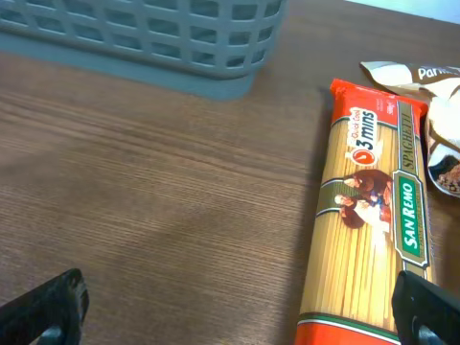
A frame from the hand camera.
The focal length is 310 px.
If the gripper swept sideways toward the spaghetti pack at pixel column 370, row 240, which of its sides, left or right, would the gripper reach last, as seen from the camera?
right
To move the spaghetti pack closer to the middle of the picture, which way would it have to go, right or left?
left
